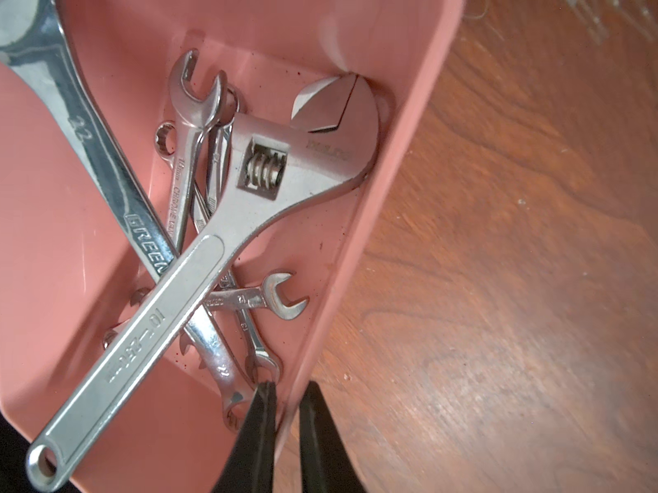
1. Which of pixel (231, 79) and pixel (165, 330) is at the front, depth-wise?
Pixel (165, 330)
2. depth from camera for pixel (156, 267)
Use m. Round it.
0.13 meters
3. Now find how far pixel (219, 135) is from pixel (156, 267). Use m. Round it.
0.07 meters
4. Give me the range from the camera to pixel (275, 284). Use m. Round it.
0.16 meters
